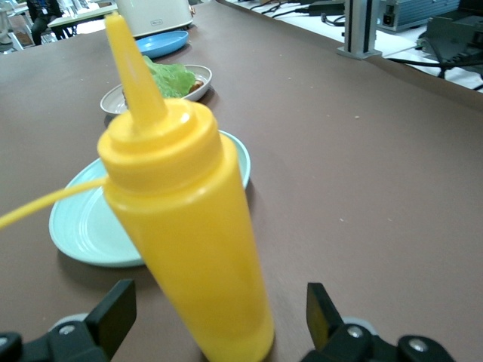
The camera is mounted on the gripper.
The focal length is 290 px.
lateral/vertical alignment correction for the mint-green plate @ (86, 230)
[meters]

left 0.136, up 0.002

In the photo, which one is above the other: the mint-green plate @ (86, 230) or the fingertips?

the mint-green plate @ (86, 230)

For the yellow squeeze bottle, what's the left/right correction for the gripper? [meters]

left 0.009

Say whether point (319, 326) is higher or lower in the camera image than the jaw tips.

lower

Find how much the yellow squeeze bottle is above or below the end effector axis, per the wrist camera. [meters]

up 0.066

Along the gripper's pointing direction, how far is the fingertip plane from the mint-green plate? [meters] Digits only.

0.111

